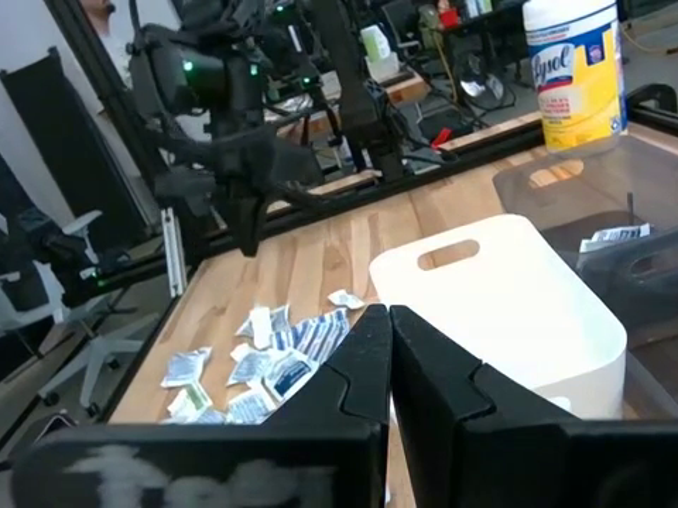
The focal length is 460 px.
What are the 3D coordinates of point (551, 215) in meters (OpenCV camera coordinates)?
(0.235, -0.043, 0.498)

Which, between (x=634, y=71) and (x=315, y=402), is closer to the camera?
(x=315, y=402)

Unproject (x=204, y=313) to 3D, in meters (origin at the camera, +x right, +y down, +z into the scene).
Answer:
(-0.184, 0.082, 0.633)

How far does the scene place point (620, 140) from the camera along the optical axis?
0.458m

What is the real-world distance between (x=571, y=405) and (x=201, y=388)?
0.358m

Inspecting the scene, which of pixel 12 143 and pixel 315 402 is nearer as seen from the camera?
pixel 315 402

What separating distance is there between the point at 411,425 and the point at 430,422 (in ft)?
0.040

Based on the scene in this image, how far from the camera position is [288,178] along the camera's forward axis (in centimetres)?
48.2

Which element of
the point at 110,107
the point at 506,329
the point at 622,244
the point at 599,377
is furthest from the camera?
the point at 110,107

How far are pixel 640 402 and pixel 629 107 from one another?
0.570 meters

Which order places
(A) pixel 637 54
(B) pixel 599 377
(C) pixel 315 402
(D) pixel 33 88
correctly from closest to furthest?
(C) pixel 315 402
(B) pixel 599 377
(D) pixel 33 88
(A) pixel 637 54

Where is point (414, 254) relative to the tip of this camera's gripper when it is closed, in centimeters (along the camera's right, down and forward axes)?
(5.3, -1.7, 29.7)

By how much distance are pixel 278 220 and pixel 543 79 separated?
18.37 inches

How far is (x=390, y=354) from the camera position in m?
0.084

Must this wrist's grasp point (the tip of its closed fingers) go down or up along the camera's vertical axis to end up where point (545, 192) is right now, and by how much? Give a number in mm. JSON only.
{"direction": "up", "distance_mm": 84}

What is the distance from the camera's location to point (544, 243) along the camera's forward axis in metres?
0.331

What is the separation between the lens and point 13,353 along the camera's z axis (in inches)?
120.37

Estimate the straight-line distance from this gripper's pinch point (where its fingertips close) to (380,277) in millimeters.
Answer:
289

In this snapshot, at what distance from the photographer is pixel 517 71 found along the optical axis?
13.623 ft

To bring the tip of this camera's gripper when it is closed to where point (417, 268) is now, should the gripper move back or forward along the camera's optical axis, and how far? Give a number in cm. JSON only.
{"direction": "forward", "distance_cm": 30.1}

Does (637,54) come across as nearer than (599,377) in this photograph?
No

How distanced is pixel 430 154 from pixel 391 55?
4.509 ft

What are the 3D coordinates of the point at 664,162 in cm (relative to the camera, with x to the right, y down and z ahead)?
(29.2, -8.2, 39.8)

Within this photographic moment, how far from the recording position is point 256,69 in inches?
18.29

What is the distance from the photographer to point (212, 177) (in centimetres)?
44.3

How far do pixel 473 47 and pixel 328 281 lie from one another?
4.157 m

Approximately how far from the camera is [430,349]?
0.081 m
